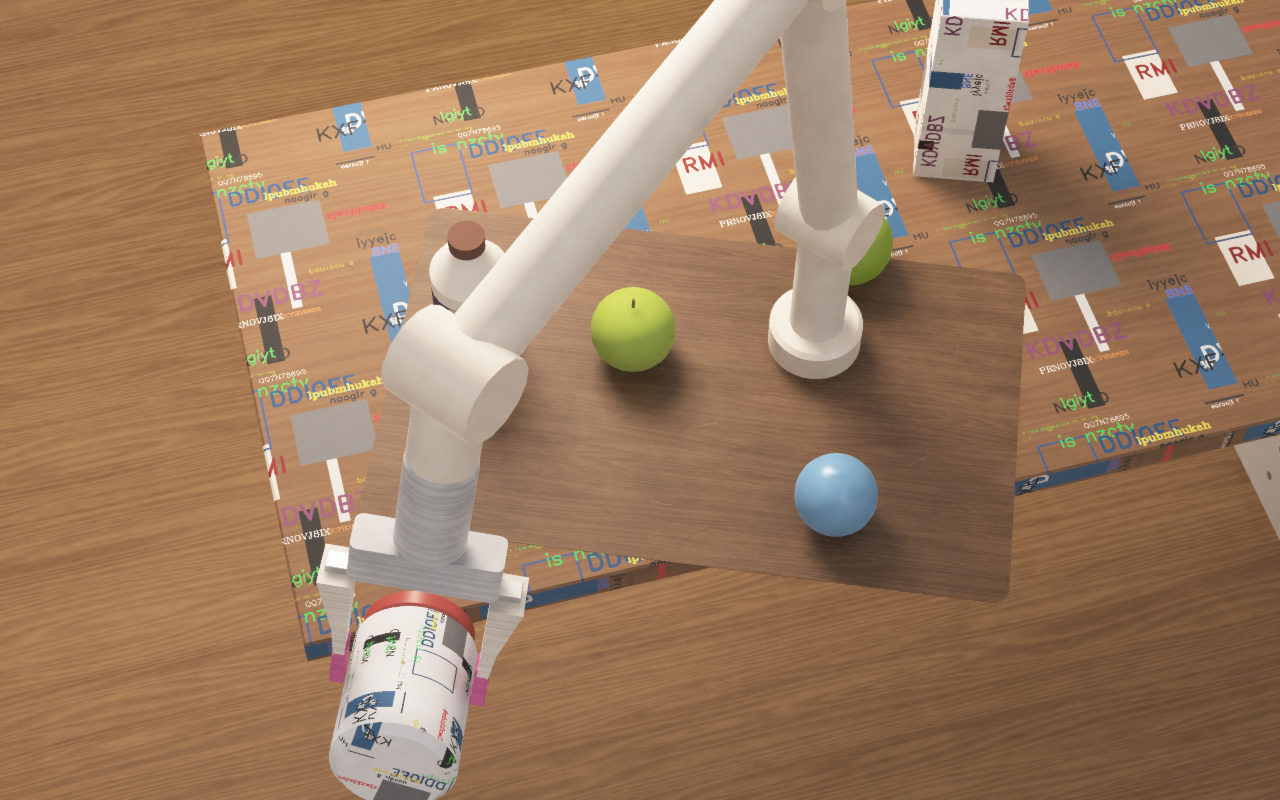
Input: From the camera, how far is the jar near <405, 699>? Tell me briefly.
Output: Its depth is about 146 centimeters.
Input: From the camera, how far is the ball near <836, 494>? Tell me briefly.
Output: Its depth is about 173 centimeters.
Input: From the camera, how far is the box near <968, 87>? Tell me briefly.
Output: Its depth is about 188 centimeters.
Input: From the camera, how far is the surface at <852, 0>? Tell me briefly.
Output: Its depth is about 319 centimeters.
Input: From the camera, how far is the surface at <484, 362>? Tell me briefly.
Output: Its depth is about 129 centimeters.
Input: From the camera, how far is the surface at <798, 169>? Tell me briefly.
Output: Its depth is about 164 centimeters.
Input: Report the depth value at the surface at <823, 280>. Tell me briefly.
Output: Roughly 177 centimeters.
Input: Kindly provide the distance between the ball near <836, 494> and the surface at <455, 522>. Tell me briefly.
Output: My estimate is 44 centimeters.
